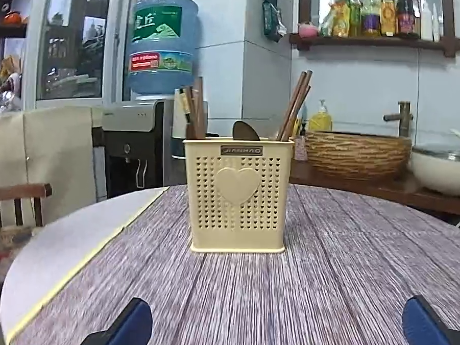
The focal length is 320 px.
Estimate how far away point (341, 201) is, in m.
0.726
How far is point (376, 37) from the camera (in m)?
1.099
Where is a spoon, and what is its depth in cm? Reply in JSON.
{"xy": [243, 132], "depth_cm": 43.5}
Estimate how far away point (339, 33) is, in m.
1.162
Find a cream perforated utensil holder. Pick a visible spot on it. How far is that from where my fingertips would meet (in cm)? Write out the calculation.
Where the fingertips would meet: pixel (279, 296), depth ~ 12.9 cm
Cream perforated utensil holder: pixel (238, 181), depth ~ 40.3 cm
Forward = object depth - fingertip depth = 40.3 - 12.9 = 27.4 cm
Right of the fingertips ~ -5.2 cm
Down from the fingertips ~ -7.4 cm
Total distance = sqrt(forward**2 + right**2 + down**2) = sqrt(27.4**2 + (-5.2)**2 + (-7.4)**2) = 28.9 cm
